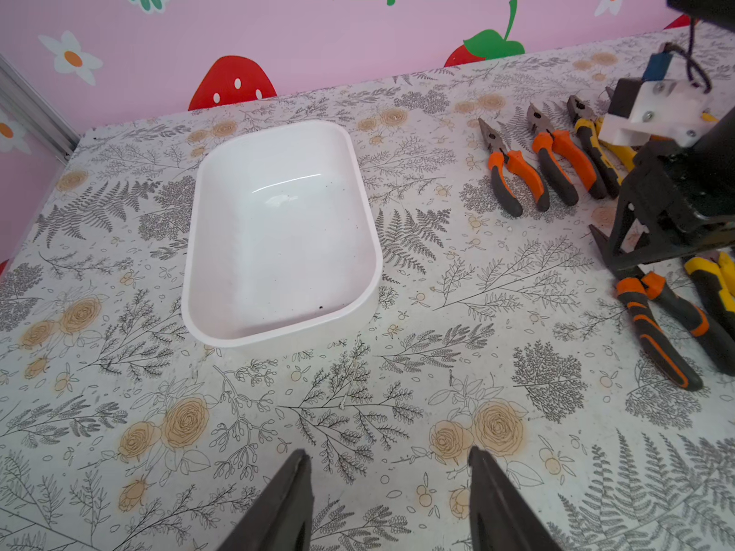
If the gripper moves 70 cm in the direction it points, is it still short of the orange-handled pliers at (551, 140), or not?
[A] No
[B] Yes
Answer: [A] No
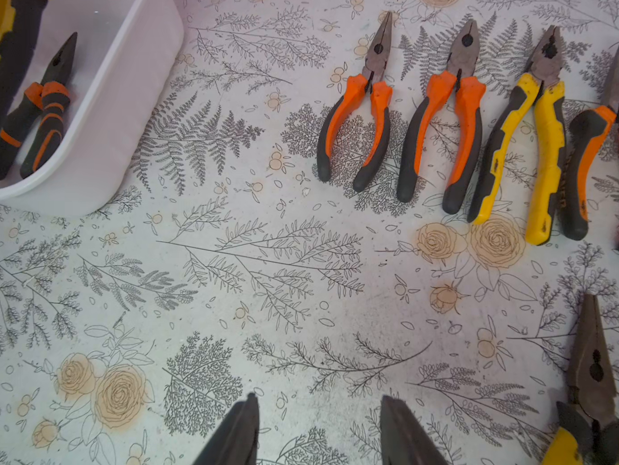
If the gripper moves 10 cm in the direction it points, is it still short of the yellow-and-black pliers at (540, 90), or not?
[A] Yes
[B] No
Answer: [A] Yes
